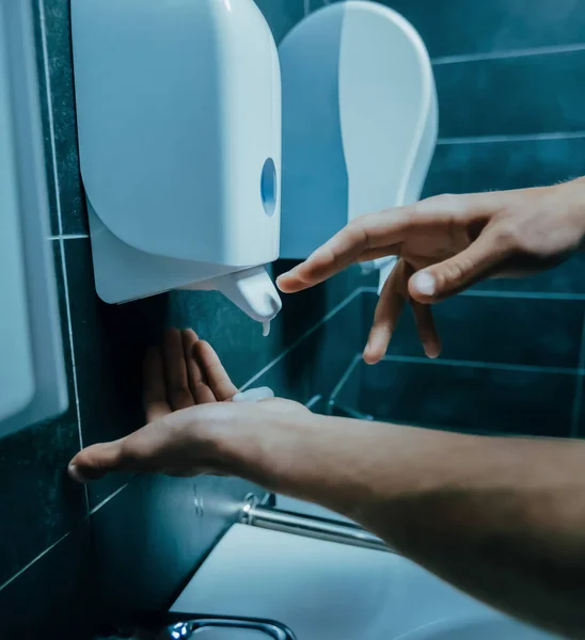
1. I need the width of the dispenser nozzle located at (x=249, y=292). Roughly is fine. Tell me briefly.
Roughly 29 mm.
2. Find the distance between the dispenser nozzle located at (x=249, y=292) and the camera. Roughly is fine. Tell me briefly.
518 mm.
